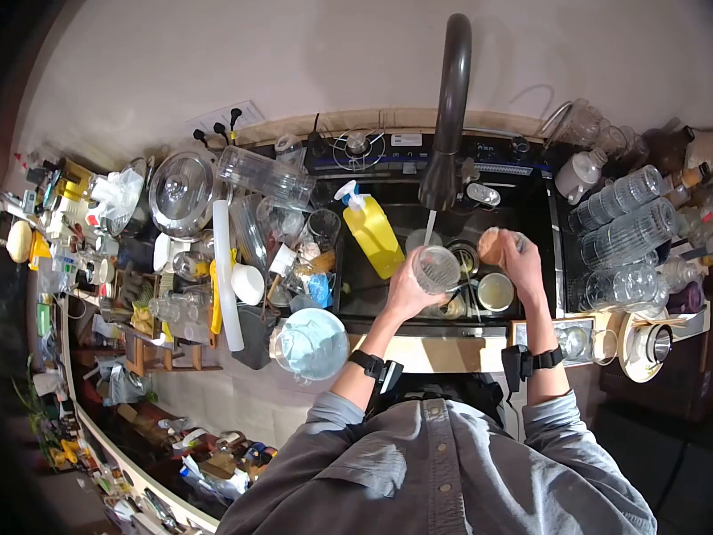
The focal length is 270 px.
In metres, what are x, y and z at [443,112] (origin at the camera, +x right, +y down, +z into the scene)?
(0.077, -0.145, 0.217)

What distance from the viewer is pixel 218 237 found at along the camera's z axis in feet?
1.727

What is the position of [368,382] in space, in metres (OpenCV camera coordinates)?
(0.015, 0.172, 0.386)

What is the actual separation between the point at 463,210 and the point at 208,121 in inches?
26.27

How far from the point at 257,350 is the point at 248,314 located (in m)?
0.081

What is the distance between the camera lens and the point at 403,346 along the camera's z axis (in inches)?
20.34

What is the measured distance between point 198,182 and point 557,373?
0.913m

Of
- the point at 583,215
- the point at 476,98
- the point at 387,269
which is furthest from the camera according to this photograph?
the point at 387,269

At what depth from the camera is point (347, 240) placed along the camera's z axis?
0.820 metres

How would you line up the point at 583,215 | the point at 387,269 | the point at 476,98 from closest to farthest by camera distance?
the point at 583,215 → the point at 476,98 → the point at 387,269

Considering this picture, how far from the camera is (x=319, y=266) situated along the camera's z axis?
62.7cm

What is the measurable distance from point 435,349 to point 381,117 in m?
0.496

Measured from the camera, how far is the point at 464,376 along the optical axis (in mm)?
481

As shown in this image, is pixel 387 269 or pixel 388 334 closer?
pixel 388 334

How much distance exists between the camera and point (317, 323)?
0.523m

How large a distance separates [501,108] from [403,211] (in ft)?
1.514

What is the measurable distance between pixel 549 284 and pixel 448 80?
50.4 cm

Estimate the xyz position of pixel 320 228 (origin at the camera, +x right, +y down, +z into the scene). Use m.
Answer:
(-0.085, -0.091, 0.637)

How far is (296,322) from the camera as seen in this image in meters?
0.528

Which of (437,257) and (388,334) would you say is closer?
(388,334)

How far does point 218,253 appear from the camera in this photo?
1.745 ft

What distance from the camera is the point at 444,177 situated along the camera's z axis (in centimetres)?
29.3

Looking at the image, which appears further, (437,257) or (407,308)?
(437,257)
